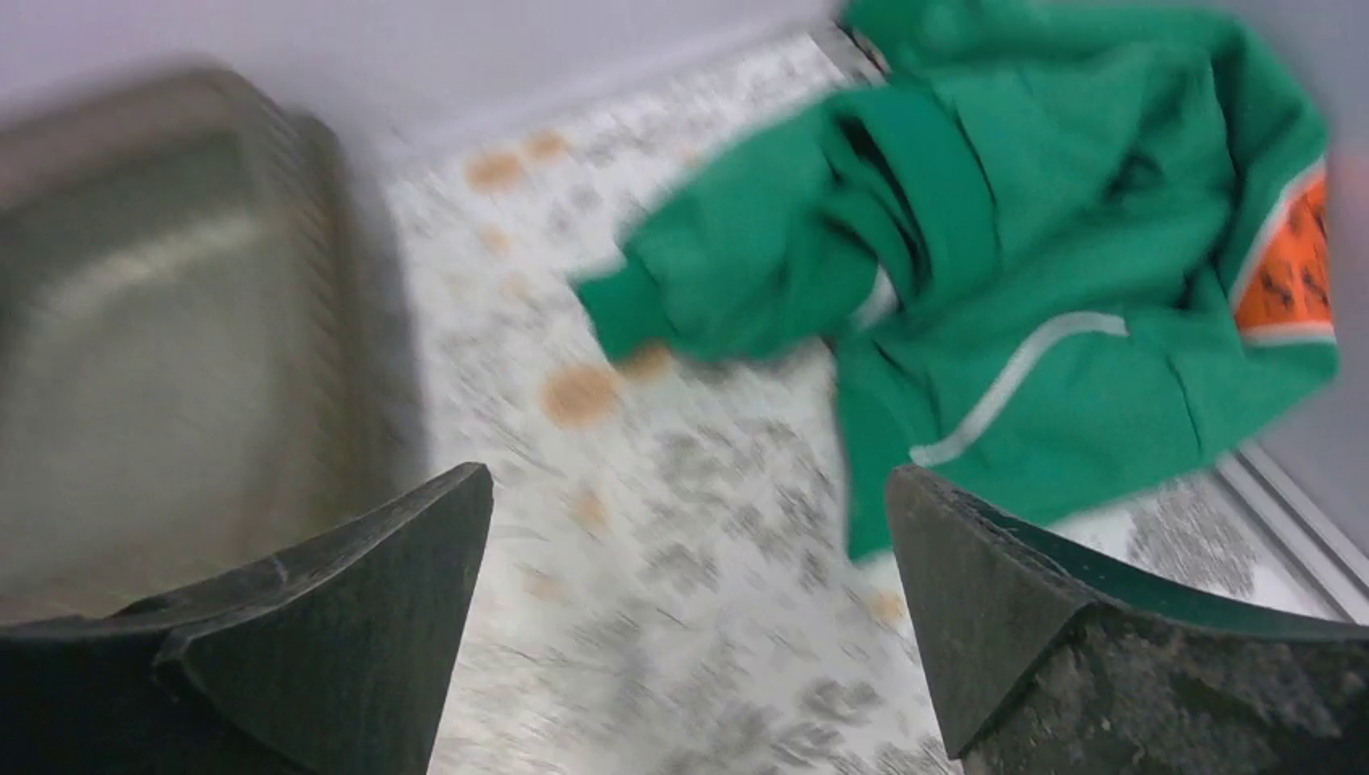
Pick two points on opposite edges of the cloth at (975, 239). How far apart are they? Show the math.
True size ≈ 21.4 cm
Edge pixels: (829, 95), (1203, 465)
Size in the image = √((1203 - 829)² + (465 - 95)²) = 526 px
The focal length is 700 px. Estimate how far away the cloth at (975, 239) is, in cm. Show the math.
Depth = focal length × true size / size in the image = 700 × 21.4 / 526 = 28.5 cm
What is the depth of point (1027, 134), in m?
0.289
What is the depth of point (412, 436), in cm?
37.0
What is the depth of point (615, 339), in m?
0.343
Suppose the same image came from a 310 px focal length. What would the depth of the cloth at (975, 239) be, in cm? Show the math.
Depth = focal length × true size / size in the image = 310 × 21.4 / 526 = 12.6 cm
